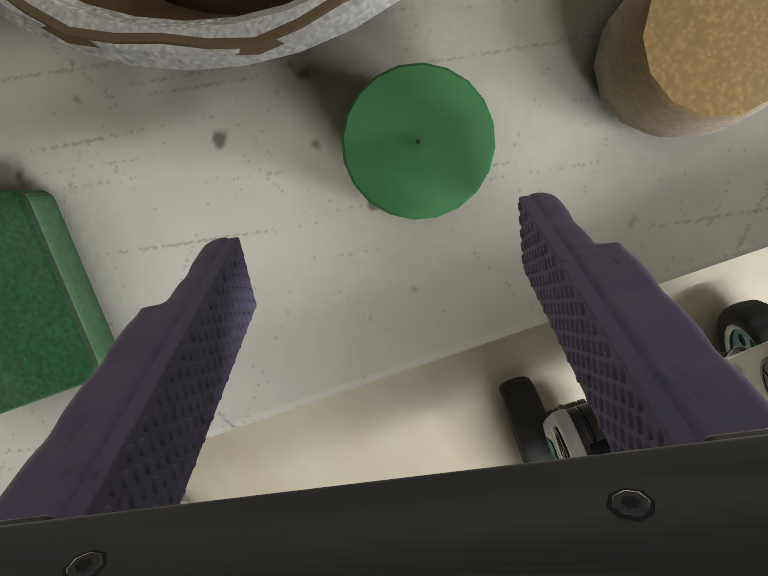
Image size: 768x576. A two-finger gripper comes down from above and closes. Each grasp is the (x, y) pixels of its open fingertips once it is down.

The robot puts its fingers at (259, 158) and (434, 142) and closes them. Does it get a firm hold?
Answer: No

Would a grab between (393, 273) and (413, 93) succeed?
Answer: No

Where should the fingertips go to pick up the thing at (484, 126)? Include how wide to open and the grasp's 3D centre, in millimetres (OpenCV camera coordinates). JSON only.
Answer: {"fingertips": [[321, 136], [511, 157]], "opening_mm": 77, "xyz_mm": [13, -57, 274]}

